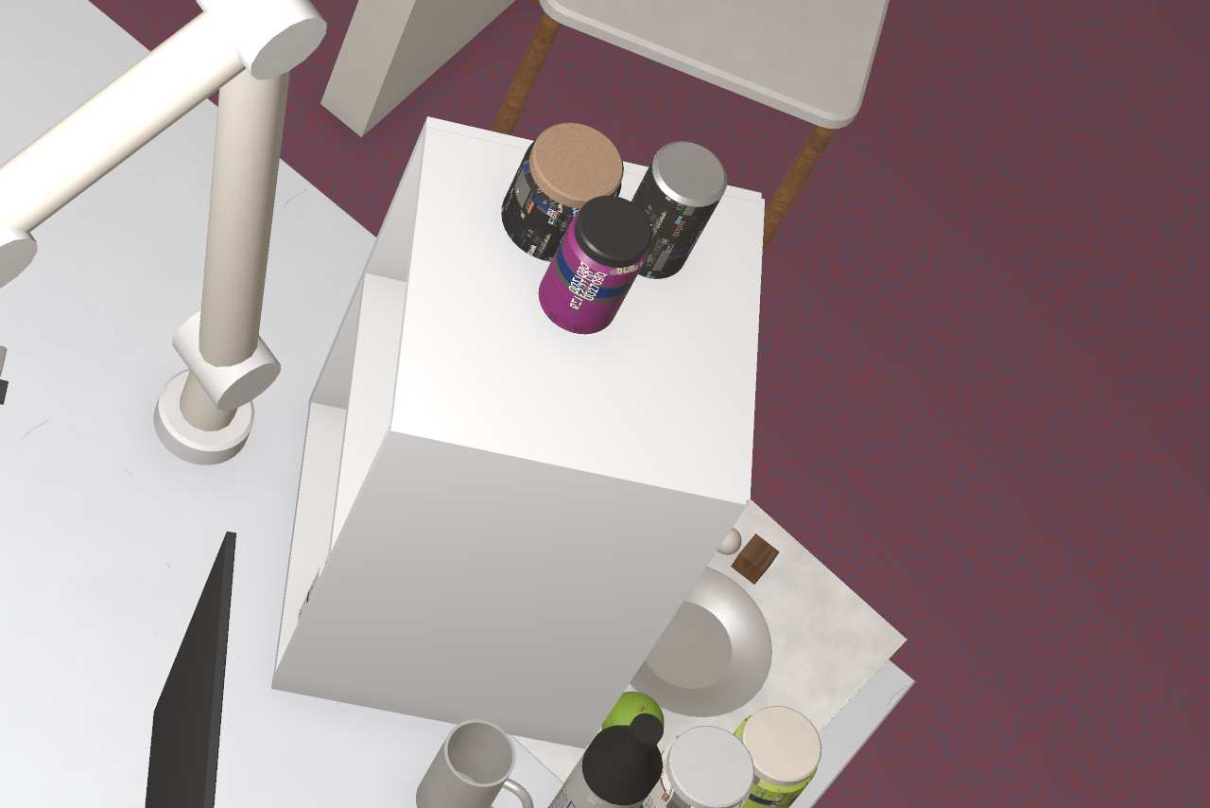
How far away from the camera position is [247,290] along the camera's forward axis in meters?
3.041

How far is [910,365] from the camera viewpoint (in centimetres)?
478.7

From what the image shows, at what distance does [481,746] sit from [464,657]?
0.310 ft

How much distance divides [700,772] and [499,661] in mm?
213

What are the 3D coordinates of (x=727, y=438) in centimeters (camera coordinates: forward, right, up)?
(289.1, 10.4, -2.9)

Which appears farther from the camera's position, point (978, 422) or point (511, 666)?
point (978, 422)

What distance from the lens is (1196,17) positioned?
17.348 feet

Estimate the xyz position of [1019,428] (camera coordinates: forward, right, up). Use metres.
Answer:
(4.786, 0.580, -0.034)

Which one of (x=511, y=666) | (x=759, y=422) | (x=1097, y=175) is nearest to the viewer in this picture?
(x=511, y=666)

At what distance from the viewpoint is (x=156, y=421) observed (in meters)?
3.293

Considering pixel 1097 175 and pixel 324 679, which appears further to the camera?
pixel 1097 175

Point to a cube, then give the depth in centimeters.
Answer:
[754,558], 338.8 centimeters

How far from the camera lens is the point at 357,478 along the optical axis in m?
3.047

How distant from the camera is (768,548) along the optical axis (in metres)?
3.398

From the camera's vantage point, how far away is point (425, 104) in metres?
4.777

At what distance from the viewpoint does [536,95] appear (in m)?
4.842

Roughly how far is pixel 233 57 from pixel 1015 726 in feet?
7.118

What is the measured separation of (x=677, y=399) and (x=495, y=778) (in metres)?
0.467
